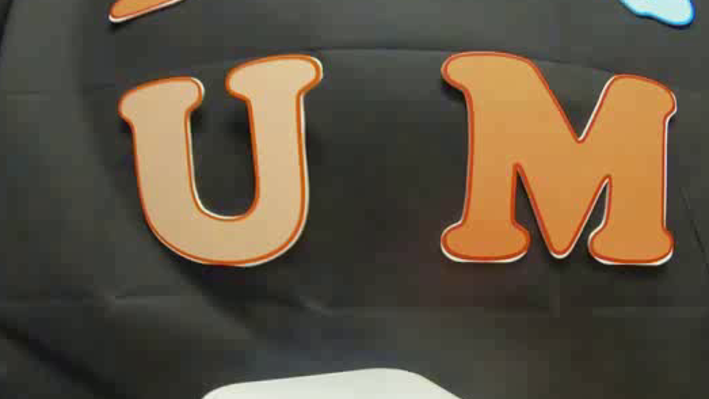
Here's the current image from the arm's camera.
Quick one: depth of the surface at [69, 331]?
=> approximately 566 mm
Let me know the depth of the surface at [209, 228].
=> approximately 584 mm
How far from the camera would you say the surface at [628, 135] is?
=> approximately 526 mm
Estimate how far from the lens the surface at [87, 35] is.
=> approximately 598 mm
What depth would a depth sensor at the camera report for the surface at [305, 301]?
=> approximately 584 mm
